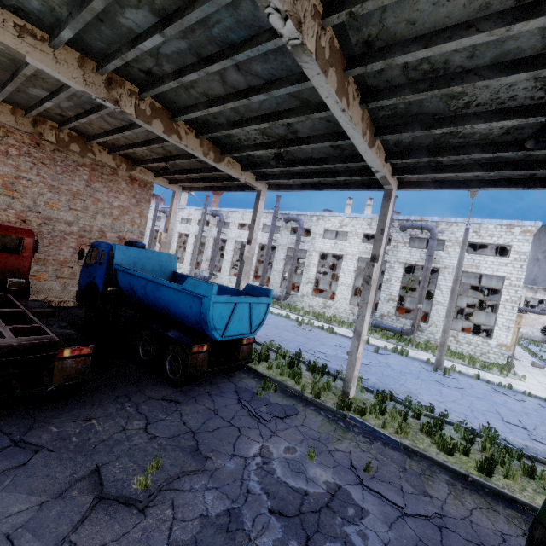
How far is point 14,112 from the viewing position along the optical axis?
11.0 metres

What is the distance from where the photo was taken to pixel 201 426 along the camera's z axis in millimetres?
6504

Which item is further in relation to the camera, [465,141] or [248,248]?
[248,248]

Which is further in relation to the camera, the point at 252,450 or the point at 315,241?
the point at 315,241

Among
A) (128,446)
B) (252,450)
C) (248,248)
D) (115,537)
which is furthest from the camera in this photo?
(248,248)

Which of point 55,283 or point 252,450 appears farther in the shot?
point 55,283

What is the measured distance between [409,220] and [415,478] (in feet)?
79.6

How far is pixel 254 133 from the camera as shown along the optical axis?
911 centimetres

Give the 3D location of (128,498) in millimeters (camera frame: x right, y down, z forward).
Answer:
(-2241, 3497, 4230)

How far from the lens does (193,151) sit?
988cm

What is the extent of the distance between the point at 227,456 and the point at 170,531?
1.80m

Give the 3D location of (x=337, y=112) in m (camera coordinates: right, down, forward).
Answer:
(1.40, -3.49, 5.92)

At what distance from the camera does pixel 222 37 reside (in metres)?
5.66

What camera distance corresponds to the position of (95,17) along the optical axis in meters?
5.62

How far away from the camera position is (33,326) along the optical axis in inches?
245

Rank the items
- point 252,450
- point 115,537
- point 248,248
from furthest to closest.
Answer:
point 248,248, point 252,450, point 115,537

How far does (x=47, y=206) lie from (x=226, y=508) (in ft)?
48.4

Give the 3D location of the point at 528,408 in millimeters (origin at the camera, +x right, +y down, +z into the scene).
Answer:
(11677, 6180, 12477)

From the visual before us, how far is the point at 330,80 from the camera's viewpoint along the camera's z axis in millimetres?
5121

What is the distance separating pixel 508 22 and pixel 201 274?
4118cm

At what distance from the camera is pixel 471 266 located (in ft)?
75.3

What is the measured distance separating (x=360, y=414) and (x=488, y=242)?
2154 centimetres

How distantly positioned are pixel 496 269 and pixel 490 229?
3.26 meters
